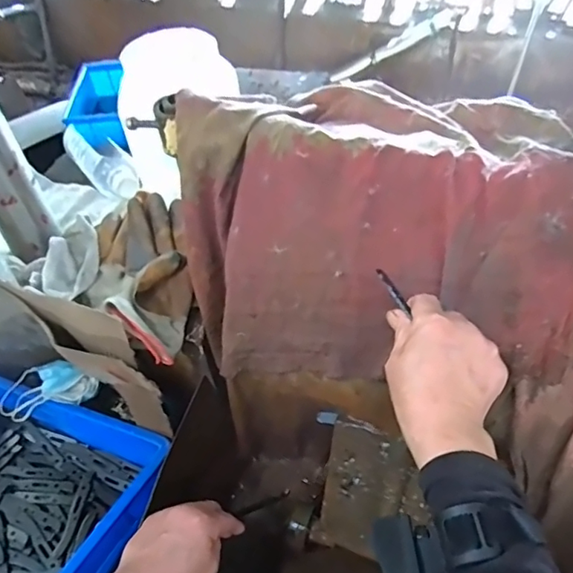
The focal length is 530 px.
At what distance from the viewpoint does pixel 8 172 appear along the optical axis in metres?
0.627

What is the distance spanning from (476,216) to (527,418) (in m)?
0.180

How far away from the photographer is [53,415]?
2.323 ft

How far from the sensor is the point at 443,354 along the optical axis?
369 mm

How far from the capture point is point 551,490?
0.470m

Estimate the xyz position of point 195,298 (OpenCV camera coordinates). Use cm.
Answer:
(-10.2, 1.9, 61.0)

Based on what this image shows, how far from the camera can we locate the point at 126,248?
64.2cm

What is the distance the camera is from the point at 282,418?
65.4 centimetres

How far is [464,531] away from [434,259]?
23.7 centimetres

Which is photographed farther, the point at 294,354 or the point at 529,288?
the point at 294,354

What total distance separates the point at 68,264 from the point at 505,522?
20.78 inches

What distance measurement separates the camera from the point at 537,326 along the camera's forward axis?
431 millimetres

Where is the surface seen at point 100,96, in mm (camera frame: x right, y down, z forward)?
(-334, -325, 1044)

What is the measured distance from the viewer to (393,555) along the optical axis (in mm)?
320

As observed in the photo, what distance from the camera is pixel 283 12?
246.7cm

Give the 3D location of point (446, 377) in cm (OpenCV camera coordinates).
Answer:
(11.1, 6.6, 36.2)

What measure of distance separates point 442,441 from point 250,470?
437 mm

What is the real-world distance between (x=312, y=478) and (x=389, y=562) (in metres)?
0.392

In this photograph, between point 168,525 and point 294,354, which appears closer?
point 168,525

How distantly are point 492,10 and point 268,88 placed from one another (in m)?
1.444
